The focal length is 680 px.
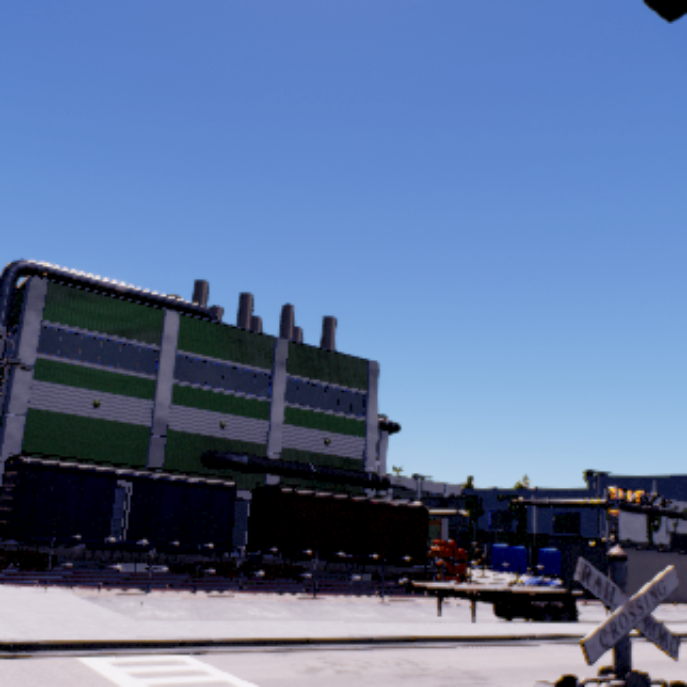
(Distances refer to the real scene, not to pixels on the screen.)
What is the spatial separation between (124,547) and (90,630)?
46.7 ft

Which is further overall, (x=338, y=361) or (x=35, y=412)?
(x=338, y=361)

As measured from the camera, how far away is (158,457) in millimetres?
37540

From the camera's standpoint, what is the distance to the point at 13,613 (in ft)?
59.2

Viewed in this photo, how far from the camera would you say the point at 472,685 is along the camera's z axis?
16589 millimetres

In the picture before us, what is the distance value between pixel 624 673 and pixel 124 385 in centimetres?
3576

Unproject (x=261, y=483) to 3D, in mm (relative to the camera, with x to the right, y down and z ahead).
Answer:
(-5358, 8760, 41903)

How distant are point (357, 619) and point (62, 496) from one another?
13.8 meters

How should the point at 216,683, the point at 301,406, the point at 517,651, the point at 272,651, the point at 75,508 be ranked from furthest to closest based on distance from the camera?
the point at 301,406
the point at 75,508
the point at 517,651
the point at 272,651
the point at 216,683

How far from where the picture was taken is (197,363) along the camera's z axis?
40.6 m

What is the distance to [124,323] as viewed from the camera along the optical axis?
37834mm

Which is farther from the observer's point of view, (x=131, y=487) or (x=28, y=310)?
(x=131, y=487)

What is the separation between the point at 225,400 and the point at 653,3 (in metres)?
34.7

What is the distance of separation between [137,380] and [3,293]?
871cm

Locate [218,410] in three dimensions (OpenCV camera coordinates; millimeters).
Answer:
(-7843, 4197, 40857)

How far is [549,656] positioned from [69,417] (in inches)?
986

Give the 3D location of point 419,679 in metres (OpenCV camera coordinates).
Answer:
(1.66, 8.03, 16.63)

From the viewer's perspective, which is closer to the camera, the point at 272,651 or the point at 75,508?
the point at 272,651

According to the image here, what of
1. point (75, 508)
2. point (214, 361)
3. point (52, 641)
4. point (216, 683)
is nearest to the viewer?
point (216, 683)

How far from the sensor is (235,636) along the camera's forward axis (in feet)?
59.2

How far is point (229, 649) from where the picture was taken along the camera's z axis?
17.3m

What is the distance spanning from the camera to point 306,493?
3762 centimetres

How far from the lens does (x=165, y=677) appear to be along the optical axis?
1382 centimetres
